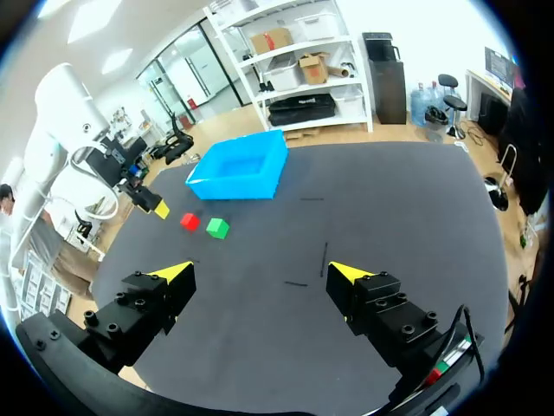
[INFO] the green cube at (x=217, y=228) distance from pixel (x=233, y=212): 6 cm
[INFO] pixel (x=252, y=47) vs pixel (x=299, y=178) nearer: Pixel (x=299, y=178)
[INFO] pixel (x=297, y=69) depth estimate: 132 cm
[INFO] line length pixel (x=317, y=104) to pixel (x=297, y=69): 43 cm
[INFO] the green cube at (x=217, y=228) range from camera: 35 cm
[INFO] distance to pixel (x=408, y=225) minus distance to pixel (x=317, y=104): -138 cm
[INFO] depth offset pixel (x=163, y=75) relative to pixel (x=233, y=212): 265 cm
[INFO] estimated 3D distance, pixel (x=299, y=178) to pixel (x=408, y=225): 25 cm
